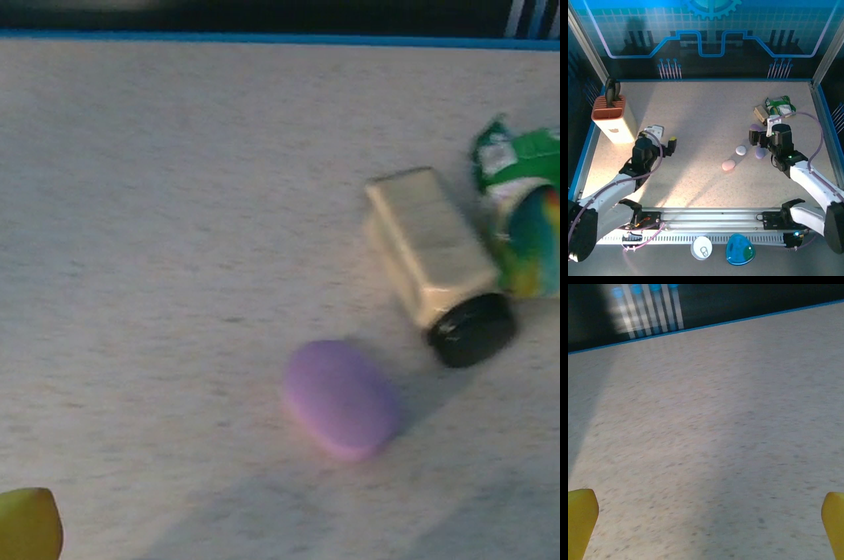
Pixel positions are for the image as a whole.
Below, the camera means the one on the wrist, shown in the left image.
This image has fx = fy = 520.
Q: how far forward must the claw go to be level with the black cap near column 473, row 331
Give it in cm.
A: 14.2 centimetres along the approach axis.
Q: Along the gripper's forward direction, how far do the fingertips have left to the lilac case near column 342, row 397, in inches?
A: About 4.9 inches along the axis.
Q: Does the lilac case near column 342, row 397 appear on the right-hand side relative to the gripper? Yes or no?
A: Yes
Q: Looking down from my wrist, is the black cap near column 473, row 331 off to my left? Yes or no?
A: No
